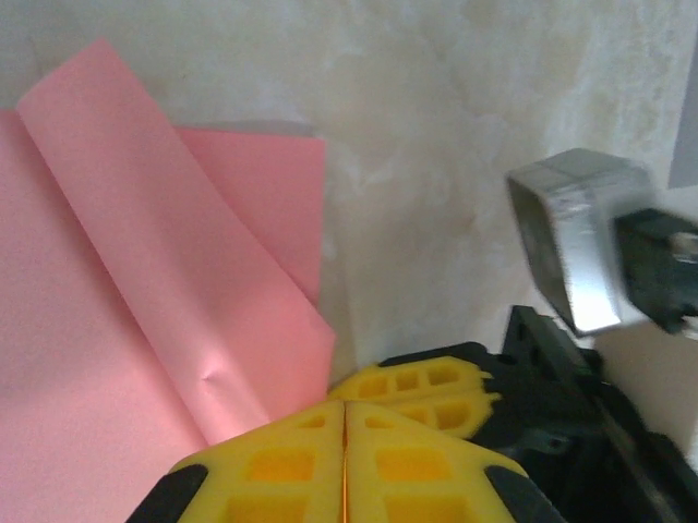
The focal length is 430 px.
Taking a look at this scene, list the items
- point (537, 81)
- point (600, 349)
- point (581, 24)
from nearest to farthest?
point (600, 349) → point (537, 81) → point (581, 24)

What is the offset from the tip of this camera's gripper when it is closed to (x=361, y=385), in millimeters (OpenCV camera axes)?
(6, 8, 57)

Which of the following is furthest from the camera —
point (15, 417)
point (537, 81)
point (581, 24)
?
point (581, 24)

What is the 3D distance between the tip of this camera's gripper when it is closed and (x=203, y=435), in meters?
0.05

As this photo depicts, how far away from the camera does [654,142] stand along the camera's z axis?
1.256ft

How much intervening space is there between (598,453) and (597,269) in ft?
0.17

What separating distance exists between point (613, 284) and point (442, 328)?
0.336ft

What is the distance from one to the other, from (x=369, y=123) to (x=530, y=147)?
0.12 meters

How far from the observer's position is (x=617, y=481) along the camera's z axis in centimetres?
11.0

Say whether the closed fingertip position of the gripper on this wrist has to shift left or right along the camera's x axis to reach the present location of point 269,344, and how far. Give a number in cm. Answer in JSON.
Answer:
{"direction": "left", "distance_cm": 2.2}

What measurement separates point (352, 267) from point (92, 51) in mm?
95

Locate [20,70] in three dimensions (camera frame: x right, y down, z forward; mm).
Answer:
(-61, -37, 80)

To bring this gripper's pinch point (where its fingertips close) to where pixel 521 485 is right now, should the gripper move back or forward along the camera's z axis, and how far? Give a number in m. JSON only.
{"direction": "back", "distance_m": 0.034}

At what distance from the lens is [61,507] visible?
10.0cm

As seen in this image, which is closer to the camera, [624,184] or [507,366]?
[624,184]

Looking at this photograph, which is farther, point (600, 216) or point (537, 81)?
point (537, 81)

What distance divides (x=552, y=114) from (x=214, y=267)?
0.684ft

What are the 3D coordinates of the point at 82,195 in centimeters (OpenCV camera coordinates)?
(-5.5, -1.5, 9.1)

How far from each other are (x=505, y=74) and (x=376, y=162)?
9.2 centimetres

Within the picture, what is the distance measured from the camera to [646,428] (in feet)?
0.38

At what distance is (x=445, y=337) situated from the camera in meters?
0.20

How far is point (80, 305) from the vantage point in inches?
3.71

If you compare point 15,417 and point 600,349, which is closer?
point 15,417

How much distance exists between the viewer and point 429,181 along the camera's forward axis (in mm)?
170

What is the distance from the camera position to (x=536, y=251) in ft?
0.40

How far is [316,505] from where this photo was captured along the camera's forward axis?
55 mm

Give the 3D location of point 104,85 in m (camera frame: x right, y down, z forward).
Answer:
(-0.050, -0.038, 0.089)
